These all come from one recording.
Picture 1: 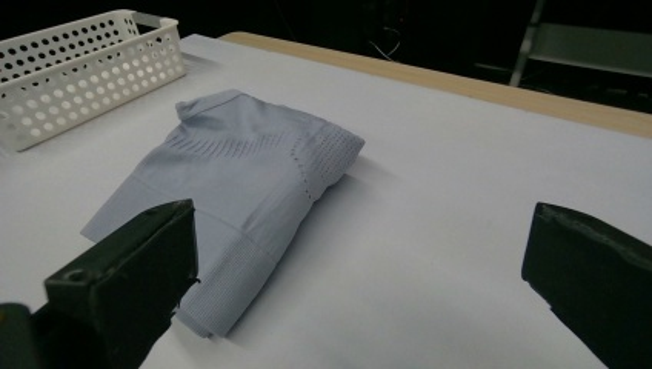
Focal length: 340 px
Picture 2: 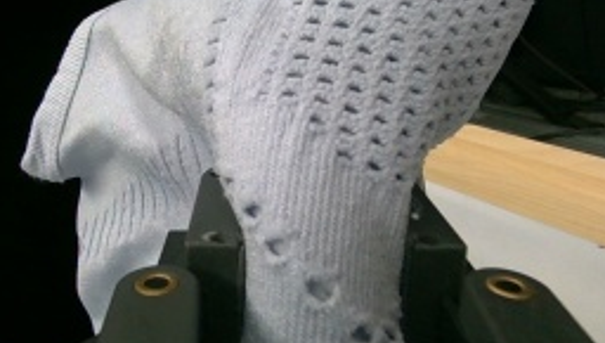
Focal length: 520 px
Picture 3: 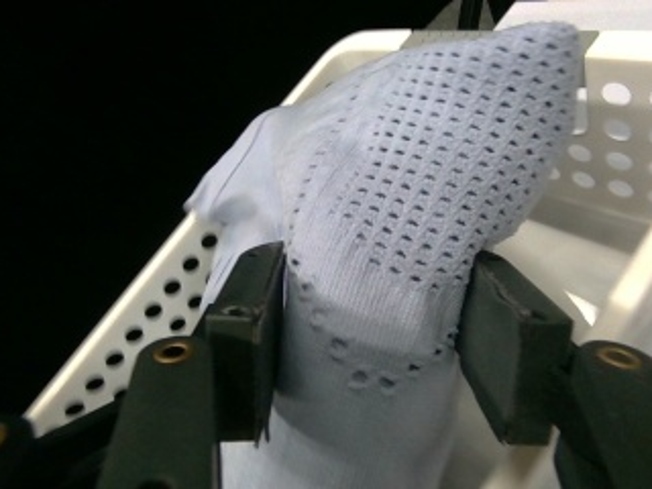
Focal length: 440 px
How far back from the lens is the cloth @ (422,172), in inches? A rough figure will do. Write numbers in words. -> Three inches
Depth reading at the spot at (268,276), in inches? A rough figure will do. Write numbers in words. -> Three inches
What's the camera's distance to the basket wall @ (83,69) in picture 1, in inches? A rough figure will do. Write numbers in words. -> Sixteen inches
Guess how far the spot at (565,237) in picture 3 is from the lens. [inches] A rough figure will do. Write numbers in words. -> Eight inches
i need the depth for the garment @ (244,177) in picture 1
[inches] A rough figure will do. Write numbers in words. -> Ten inches
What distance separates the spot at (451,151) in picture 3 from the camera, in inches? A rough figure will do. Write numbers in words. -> Three inches
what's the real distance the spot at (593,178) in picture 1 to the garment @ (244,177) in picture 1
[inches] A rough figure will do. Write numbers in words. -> Twelve inches
